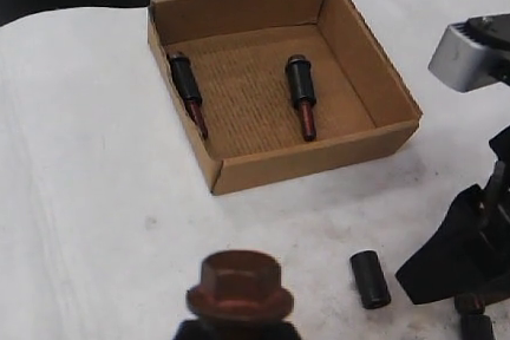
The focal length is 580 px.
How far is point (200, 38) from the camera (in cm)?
46.9
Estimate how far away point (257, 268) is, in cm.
10.7
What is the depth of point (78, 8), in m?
0.46
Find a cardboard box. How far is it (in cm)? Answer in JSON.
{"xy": [365, 61], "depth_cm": 45.4}
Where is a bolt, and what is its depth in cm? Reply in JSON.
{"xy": [241, 287], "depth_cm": 10.5}
